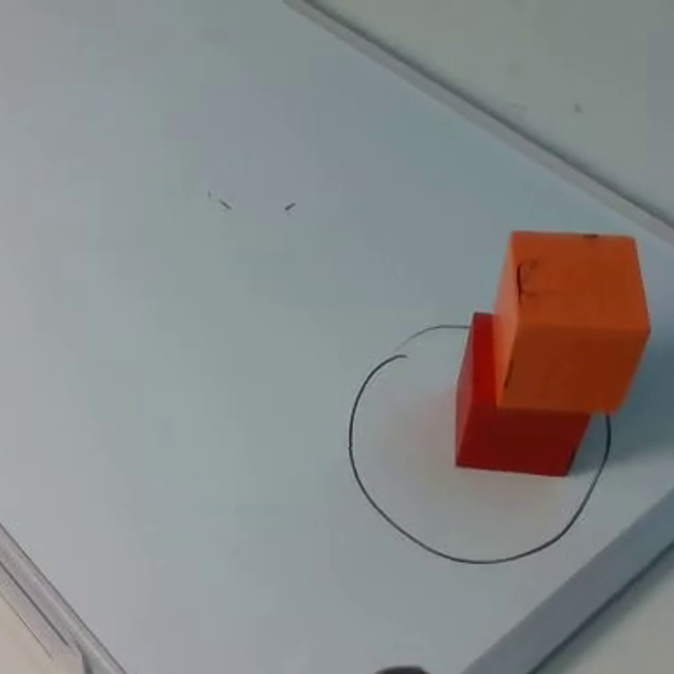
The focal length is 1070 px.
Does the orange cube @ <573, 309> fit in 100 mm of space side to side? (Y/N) Y
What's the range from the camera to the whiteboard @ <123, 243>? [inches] about 22.6 in
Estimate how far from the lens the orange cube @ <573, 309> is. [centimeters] about 40.5 cm
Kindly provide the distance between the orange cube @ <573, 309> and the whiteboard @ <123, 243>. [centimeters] about 26.8 cm
